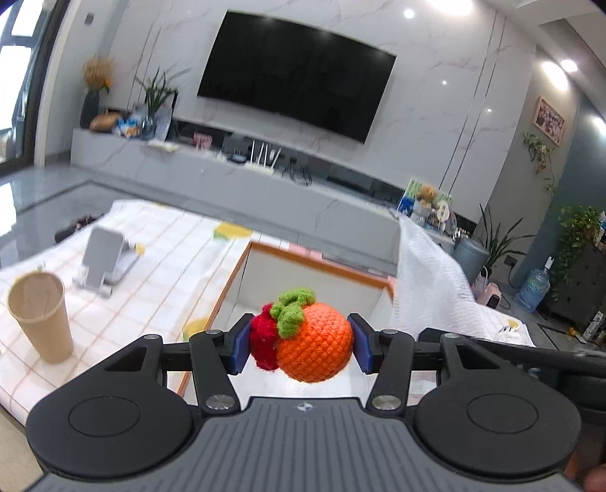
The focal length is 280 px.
1. Depth estimate for the spot at (432, 99), please. Tell me briefly.
About 166cm from the camera.
2. camera to the open box @ (303, 280) distance pls
Answer in a sentence.
I'd say 40cm.
3. Looking at this photo, what's the depth of the spot at (122, 136)? Tell me briefly.
Maybe 162cm.
4. Report the depth value at the spot at (540, 206). Answer in a sentence.
The camera is 193cm from the spot at (540, 206).
5. Estimate depth: the spot at (464, 213). Answer in a sentence.
Its depth is about 201cm.
6. distance camera the spot at (283, 146)
Tell me briefly.
Somewhere near 187cm.
